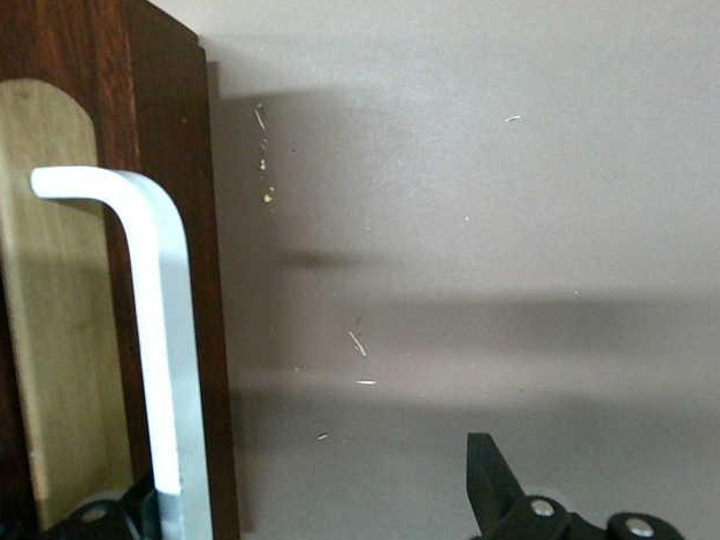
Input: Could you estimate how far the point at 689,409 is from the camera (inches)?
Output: 8.9
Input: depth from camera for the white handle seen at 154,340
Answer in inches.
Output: 4.5
